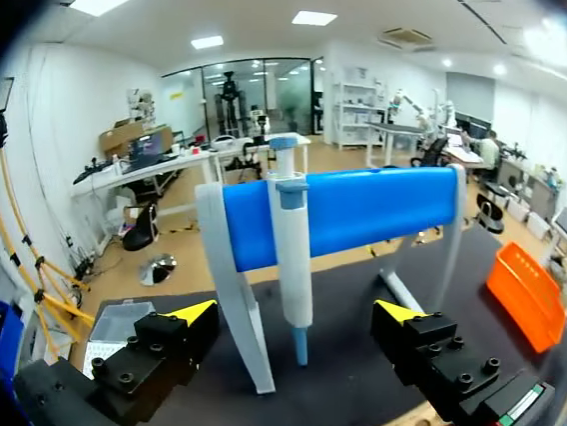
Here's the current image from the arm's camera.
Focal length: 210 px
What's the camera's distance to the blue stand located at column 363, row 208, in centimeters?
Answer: About 17.6 cm.
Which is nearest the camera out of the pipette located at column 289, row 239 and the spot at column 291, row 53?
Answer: The pipette located at column 289, row 239 is in front.
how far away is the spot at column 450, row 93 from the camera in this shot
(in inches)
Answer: Around 147.3 in.
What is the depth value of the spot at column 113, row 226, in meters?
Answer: Looks like 1.844 m.
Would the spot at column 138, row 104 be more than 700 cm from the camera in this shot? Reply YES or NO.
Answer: NO
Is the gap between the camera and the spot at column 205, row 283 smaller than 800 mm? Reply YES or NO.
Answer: NO
